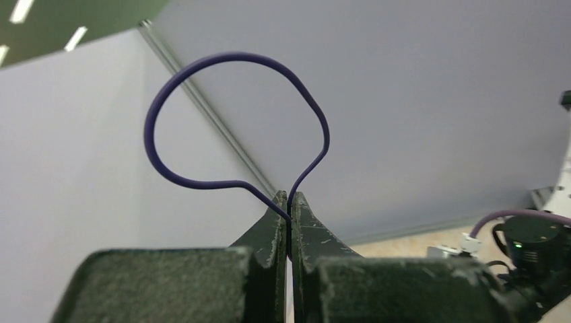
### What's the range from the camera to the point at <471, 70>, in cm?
About 66 cm

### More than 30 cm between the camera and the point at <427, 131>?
Yes

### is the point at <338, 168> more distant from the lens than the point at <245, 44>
Yes

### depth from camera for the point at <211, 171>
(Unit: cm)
About 90 cm

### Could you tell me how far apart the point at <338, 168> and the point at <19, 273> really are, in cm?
About 77 cm

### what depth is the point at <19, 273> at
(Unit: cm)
About 49 cm

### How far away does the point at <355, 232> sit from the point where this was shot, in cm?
About 106 cm

